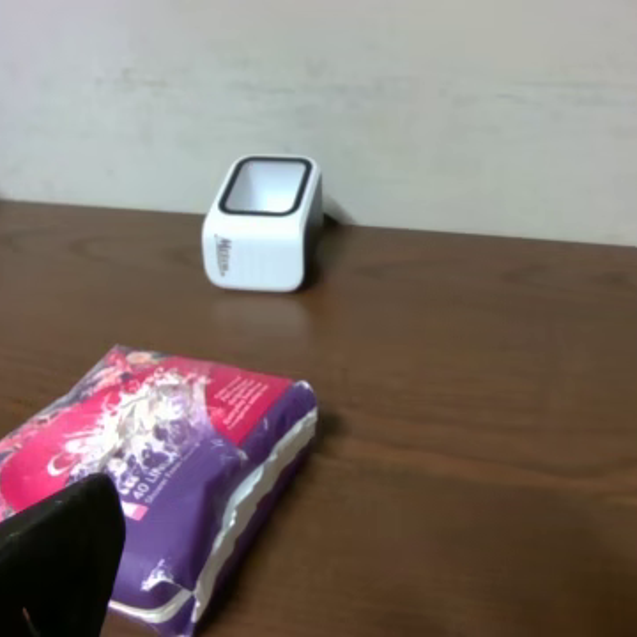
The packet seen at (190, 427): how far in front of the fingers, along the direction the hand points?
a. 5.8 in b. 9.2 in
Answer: a
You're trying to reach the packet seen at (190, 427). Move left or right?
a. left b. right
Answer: a
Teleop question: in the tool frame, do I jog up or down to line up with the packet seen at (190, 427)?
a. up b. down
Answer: b
